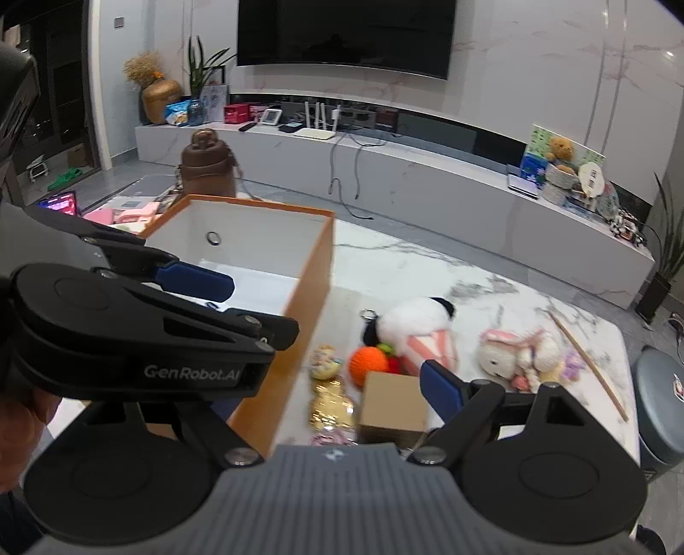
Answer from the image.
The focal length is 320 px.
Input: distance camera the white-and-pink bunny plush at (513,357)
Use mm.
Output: It's roughly 307 mm from the lens.
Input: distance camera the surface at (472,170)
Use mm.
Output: It's roughly 1288 mm from the lens.
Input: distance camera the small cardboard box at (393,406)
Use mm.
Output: It's roughly 265 mm from the lens.
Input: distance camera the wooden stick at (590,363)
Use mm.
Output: It's roughly 352 mm from the lens.
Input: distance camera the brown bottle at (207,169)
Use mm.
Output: It's roughly 520 mm from the lens.
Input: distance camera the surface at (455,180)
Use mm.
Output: It's roughly 1234 mm from the lens.
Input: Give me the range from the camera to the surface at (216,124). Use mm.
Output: 1740 mm or so.
